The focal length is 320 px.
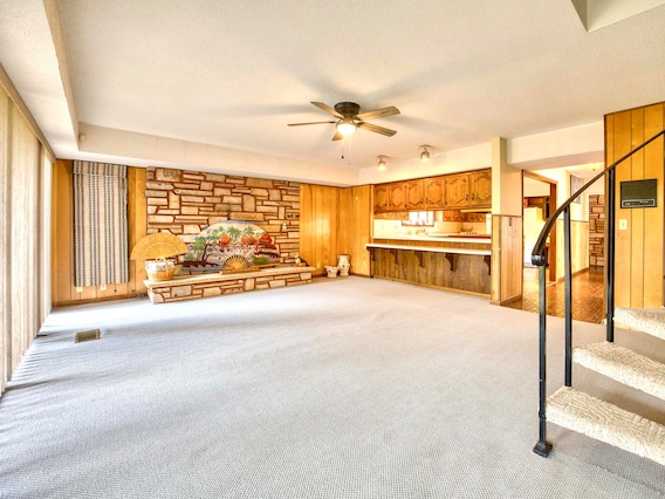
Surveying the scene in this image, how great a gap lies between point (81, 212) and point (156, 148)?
1586mm

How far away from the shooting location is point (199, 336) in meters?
3.64

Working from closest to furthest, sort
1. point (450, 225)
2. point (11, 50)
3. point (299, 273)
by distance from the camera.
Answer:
point (11, 50) → point (299, 273) → point (450, 225)

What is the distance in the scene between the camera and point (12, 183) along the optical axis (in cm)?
283

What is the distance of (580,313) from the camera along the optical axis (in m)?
4.35

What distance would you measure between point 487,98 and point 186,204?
5220 millimetres

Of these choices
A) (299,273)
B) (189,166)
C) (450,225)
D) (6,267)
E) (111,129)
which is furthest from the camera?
(450,225)

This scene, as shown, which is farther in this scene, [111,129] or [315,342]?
[111,129]

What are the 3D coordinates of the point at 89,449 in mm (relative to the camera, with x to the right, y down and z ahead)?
(-1311, 1084, 1829)

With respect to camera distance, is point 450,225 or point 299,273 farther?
point 450,225

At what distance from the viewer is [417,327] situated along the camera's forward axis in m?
3.82

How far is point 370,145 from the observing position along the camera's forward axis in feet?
18.2

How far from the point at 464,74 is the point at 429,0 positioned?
111 cm

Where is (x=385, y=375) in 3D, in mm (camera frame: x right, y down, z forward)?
(439, 1017, 2593)

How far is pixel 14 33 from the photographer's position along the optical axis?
1931 millimetres

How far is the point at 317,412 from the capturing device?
2101 mm

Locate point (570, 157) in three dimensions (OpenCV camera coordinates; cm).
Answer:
(351, -135, 456)

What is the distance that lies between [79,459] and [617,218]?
5.53 metres

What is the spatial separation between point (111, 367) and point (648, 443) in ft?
12.0

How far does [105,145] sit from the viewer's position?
15.8 ft

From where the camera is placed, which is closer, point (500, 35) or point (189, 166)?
point (500, 35)

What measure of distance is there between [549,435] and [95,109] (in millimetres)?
5430

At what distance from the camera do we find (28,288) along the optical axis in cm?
345
